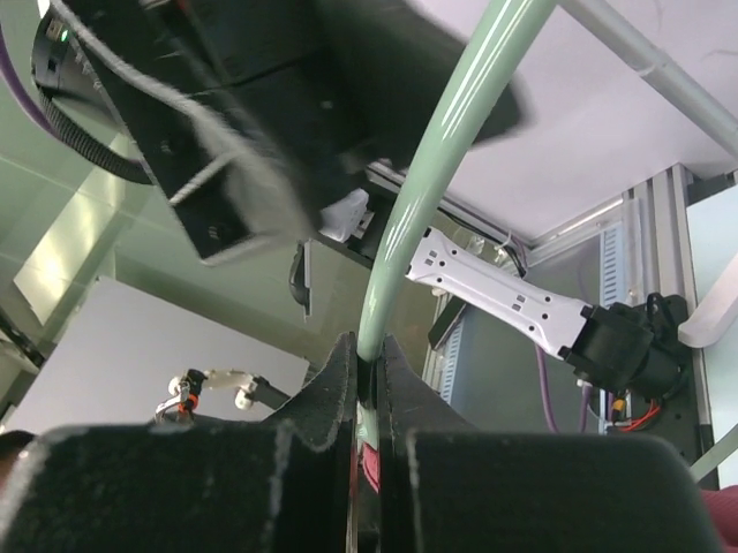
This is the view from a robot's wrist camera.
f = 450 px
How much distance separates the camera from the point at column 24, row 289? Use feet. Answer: 7.3
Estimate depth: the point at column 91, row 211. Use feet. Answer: 5.7
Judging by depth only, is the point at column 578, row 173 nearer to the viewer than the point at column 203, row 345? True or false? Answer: true
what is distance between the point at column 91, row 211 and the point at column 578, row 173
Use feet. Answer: 5.8
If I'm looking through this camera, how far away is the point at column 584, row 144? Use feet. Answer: 2.1
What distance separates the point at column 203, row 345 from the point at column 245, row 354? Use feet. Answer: 0.6
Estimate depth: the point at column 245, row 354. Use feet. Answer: 6.6
